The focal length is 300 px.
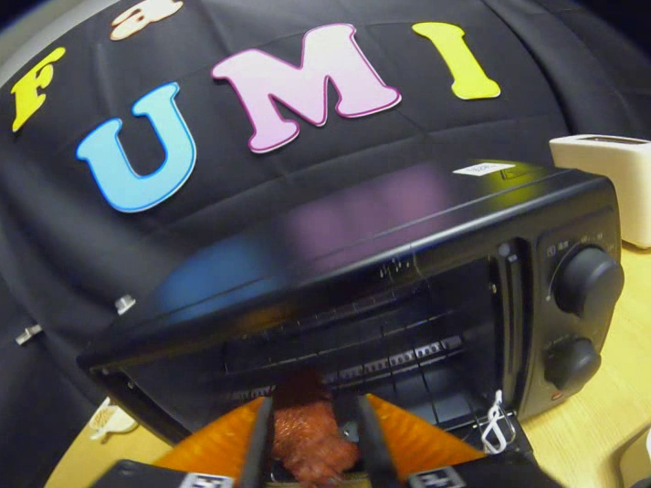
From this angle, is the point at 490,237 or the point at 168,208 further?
the point at 168,208

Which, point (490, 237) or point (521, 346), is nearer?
point (490, 237)

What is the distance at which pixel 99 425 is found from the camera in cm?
29.5

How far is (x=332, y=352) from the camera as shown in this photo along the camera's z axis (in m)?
0.265

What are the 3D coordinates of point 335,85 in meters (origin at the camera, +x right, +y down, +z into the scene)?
(0.028, -0.410, 0.579)

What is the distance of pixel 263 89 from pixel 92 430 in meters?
0.867

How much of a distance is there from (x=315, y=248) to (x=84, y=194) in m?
0.777

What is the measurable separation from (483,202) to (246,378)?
26.6cm

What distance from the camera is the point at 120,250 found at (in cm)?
61.9

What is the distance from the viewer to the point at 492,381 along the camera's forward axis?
5.63 inches

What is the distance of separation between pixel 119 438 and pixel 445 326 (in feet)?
1.609

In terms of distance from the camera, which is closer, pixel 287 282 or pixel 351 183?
pixel 287 282

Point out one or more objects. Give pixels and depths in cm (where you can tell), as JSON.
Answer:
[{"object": "wire rack", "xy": [373, 359]}, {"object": "cream-coloured toaster", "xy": [620, 186]}, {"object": "black toaster oven", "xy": [355, 249], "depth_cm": 12.1}]

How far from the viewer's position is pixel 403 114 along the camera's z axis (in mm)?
599

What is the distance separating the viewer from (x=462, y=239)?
0.331 ft

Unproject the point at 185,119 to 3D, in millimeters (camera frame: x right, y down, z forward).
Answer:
(-310, -340, 580)

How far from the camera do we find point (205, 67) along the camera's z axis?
0.549 meters

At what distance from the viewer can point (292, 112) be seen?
0.595 m
